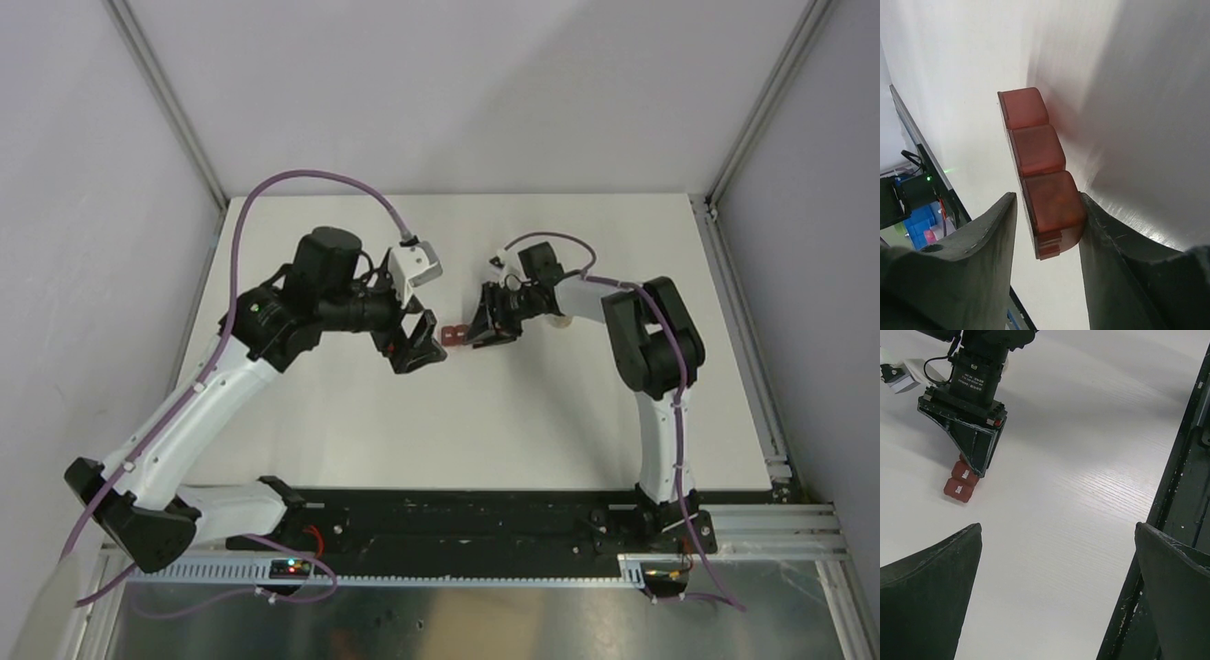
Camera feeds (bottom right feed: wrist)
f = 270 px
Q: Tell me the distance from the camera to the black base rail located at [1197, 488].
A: about 0.447m
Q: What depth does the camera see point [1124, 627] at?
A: about 0.409m
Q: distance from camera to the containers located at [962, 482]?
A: about 0.424m
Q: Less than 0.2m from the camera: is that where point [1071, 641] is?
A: nope
